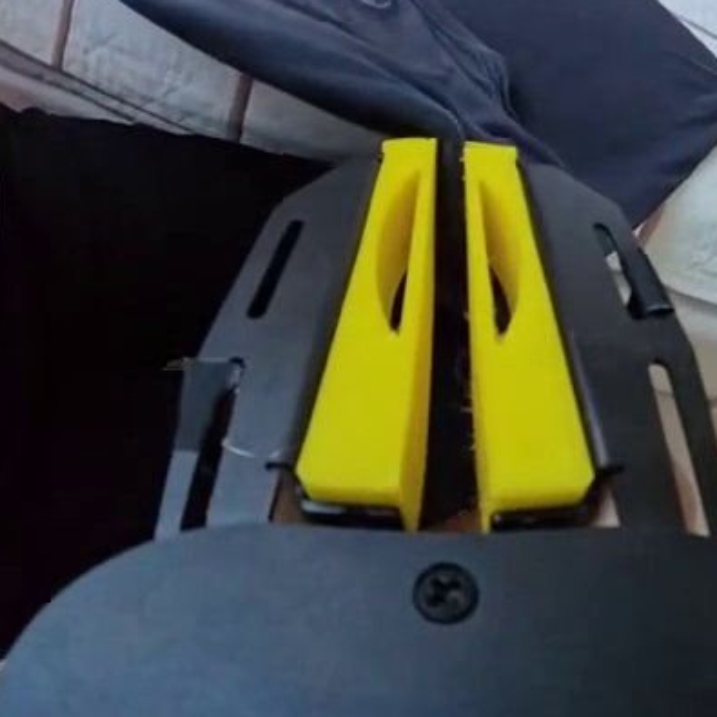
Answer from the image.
Q: Depth reading at the surface at (251, 209) (centimeters)? Tell me briefly.
A: From the viewpoint of this photo, the surface at (251, 209) is 35.0 cm away.
Q: Could you work out the distance between the surface at (670, 224) and the surface at (91, 264) (centimeters)? Tell me briefly.
A: Between the surface at (670, 224) and the surface at (91, 264), the distance is 44.9 cm.
Q: Depth of the surface at (91, 264) from the viewer (centimeters)? Tell me briefly.
A: The distance from the camera to the surface at (91, 264) is 30.4 cm.
Q: the surface at (31, 69) further than 20 cm from cam
A: yep
